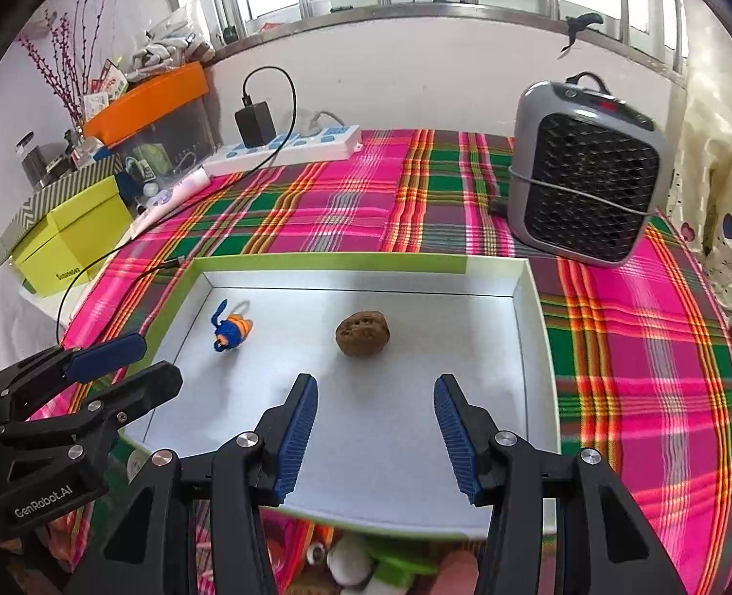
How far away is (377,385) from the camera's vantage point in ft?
0.529

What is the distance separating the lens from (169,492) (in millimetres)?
49

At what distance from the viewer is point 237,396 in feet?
0.548

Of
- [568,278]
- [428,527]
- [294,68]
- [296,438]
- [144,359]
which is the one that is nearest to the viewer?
[296,438]

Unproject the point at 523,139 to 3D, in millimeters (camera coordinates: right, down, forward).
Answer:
(103, -106, 159)

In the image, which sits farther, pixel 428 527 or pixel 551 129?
pixel 551 129

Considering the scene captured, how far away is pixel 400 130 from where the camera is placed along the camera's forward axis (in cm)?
41.6

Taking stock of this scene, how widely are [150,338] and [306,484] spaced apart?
14.0cm

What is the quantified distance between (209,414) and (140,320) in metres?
0.146

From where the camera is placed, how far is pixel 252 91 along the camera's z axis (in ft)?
1.505

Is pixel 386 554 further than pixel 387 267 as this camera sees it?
No

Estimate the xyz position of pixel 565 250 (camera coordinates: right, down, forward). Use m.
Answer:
(0.151, -0.037, 0.188)

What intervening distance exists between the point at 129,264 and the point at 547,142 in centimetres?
44.9

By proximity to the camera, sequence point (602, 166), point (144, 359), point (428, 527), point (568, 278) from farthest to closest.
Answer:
1. point (568, 278)
2. point (144, 359)
3. point (602, 166)
4. point (428, 527)

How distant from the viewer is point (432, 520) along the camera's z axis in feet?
0.360

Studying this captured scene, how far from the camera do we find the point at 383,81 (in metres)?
0.414

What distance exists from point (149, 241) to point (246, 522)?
402 millimetres

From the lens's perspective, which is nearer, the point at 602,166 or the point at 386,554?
the point at 386,554

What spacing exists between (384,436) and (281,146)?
376 millimetres

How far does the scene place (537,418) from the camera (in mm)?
121

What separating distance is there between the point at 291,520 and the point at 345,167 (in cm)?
35.6

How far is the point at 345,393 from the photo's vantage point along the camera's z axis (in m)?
0.161

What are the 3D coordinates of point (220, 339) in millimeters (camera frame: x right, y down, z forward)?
(-96, 27, 179)
